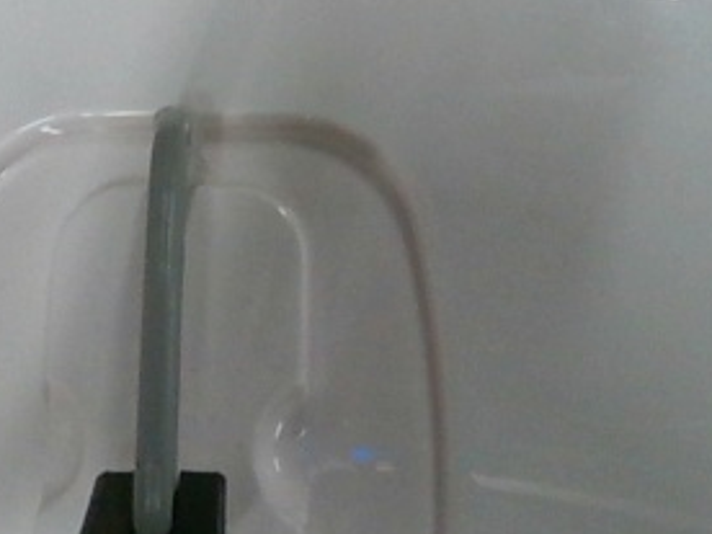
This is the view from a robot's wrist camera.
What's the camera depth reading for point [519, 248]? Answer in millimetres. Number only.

188

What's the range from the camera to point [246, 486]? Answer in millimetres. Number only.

187

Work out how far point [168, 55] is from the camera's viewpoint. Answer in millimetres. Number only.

192

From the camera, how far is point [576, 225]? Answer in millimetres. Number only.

187

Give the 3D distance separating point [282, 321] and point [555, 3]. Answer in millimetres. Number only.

78

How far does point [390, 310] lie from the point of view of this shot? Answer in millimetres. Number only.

190

